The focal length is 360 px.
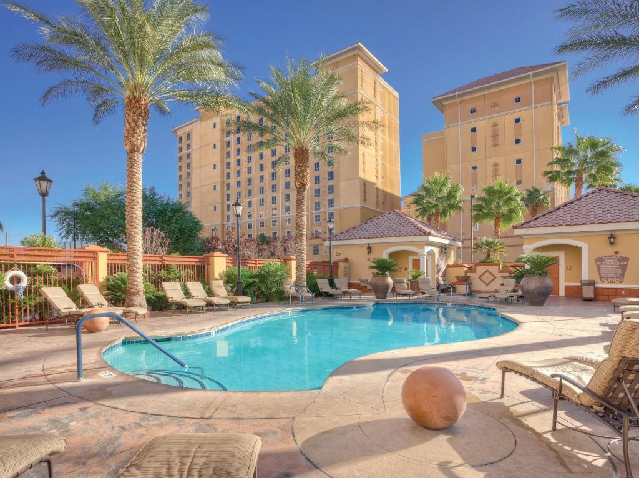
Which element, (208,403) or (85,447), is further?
(208,403)

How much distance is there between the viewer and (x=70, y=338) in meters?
7.80

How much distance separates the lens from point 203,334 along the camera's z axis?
9102mm

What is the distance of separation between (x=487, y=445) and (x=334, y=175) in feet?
173

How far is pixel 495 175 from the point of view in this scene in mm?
44750

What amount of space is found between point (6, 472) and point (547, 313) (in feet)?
43.1

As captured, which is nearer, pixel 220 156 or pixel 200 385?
pixel 200 385

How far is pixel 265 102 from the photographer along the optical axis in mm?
17047

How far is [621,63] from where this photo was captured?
14.1 meters

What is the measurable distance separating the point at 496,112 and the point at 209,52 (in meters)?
43.5

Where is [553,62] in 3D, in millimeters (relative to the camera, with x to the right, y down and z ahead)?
(27236, -20509, 41781)

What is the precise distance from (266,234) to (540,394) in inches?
2324

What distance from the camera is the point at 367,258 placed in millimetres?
23188

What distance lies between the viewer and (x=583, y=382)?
3.47 metres

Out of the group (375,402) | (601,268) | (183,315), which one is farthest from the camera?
(601,268)

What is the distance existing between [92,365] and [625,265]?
19.7 metres

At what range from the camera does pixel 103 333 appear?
8.29 metres

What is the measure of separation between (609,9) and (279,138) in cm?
1402

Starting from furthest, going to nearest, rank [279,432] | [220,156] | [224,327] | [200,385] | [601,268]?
[220,156]
[601,268]
[224,327]
[200,385]
[279,432]

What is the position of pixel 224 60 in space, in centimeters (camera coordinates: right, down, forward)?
(-351, -663, 1332)

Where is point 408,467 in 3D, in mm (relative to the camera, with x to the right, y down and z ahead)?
(667, 1713, 2689)

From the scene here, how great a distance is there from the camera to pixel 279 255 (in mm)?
46656

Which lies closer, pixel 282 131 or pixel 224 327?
pixel 224 327
